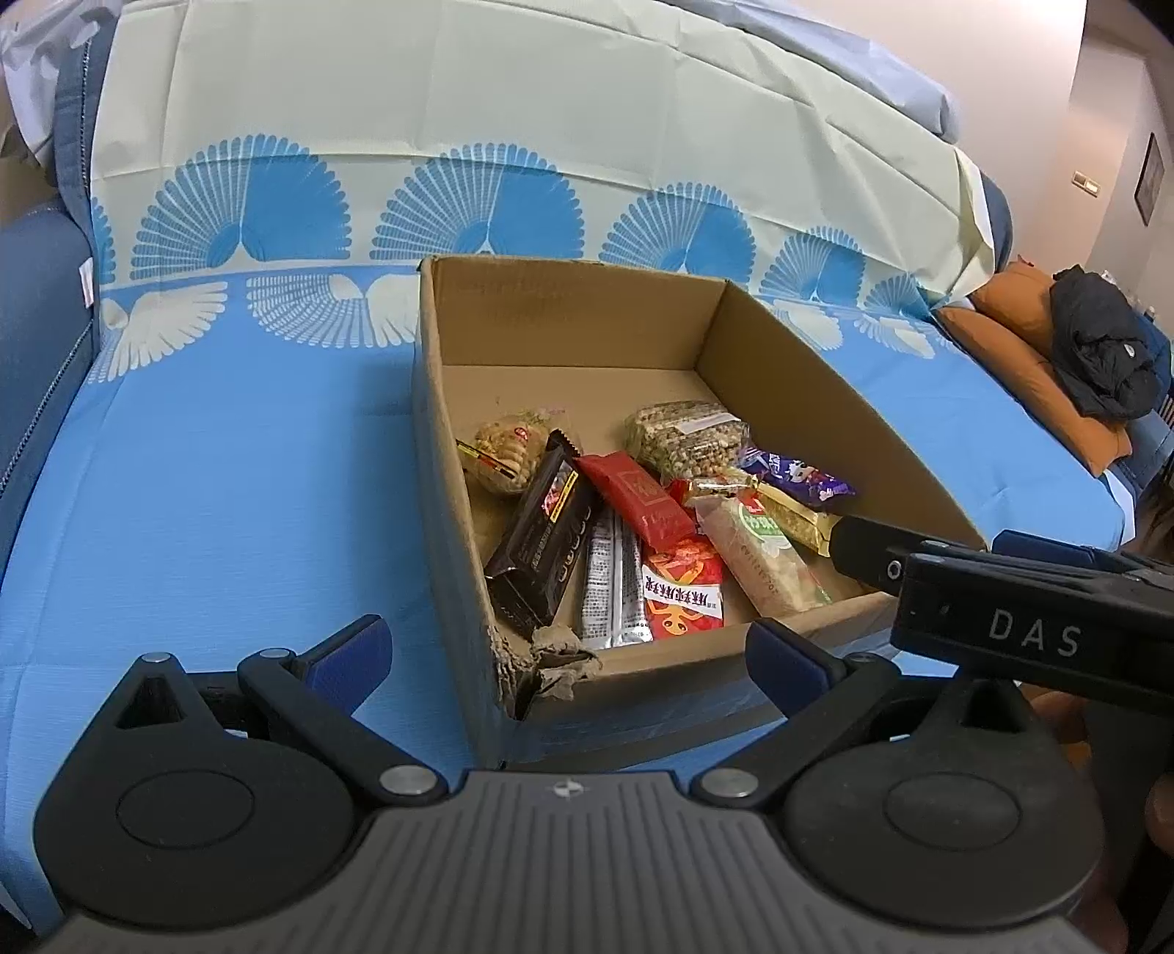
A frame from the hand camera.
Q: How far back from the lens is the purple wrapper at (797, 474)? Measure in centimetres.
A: About 36.8cm.
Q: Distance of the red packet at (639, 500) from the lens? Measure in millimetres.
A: Around 321mm.
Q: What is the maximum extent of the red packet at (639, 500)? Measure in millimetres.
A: Best guess, 73mm.
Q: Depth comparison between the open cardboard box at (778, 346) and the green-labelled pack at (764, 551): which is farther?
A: The open cardboard box, it's more distant.
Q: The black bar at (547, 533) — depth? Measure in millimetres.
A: The depth is 292mm.
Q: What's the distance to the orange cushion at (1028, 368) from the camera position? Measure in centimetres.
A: Approximately 81.3cm.
